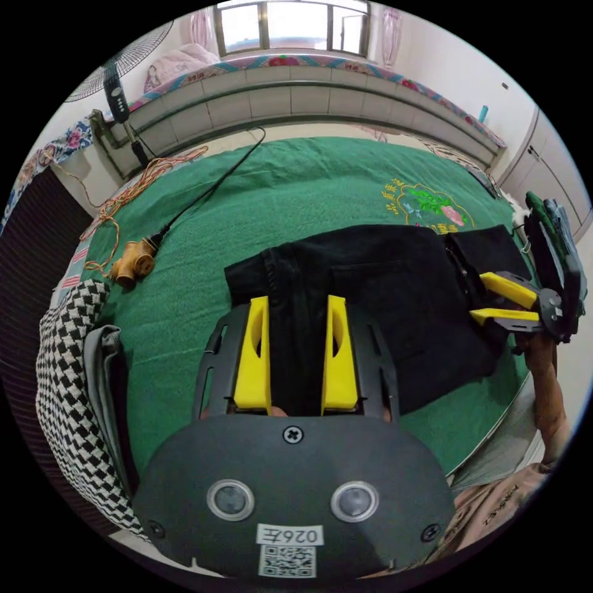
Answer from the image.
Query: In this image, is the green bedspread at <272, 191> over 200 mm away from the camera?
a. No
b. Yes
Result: b
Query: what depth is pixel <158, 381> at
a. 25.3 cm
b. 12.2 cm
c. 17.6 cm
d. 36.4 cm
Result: c
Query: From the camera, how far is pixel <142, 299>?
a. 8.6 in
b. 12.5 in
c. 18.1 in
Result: a
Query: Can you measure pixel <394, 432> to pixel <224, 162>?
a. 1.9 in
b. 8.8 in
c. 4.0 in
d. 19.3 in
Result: d
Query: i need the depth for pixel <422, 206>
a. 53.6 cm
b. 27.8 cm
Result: b
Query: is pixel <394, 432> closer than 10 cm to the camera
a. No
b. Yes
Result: b
